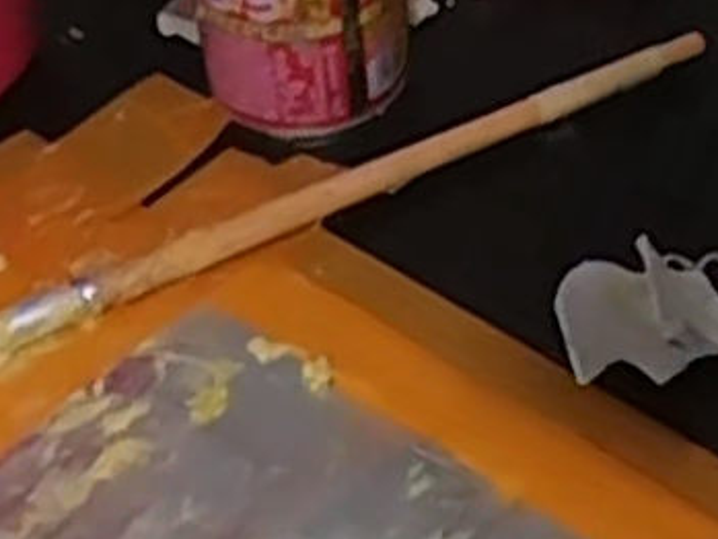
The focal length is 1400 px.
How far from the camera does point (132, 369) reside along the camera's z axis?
36.6cm

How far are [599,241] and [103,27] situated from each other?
303 mm

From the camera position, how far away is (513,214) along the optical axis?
409 millimetres

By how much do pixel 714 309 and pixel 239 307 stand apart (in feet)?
0.409

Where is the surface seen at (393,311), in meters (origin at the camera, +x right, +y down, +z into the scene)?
(0.010, 0.011, 0.376)

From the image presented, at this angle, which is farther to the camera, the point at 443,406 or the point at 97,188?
the point at 97,188

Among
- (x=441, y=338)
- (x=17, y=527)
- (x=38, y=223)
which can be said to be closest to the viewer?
(x=17, y=527)

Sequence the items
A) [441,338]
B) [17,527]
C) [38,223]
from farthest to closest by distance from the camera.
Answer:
[38,223], [441,338], [17,527]

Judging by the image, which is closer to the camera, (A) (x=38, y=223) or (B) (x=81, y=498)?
(B) (x=81, y=498)

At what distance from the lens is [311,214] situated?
39.2 cm

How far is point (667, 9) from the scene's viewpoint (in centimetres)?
46.6

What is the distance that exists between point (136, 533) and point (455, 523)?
73mm

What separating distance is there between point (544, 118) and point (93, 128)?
137mm

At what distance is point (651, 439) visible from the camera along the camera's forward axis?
34.3 centimetres

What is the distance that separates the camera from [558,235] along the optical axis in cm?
41.3

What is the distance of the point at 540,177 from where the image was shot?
0.414m

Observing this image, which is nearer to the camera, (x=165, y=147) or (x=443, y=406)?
(x=443, y=406)

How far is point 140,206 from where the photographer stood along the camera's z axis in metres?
0.409

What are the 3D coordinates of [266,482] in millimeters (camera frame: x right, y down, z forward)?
(-22, 50, 336)

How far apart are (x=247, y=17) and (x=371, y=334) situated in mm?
99

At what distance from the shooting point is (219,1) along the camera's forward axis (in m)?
0.398

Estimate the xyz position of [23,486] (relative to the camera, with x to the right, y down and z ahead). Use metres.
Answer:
(-0.079, 0.051, 0.341)

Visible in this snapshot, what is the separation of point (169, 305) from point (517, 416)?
99 millimetres
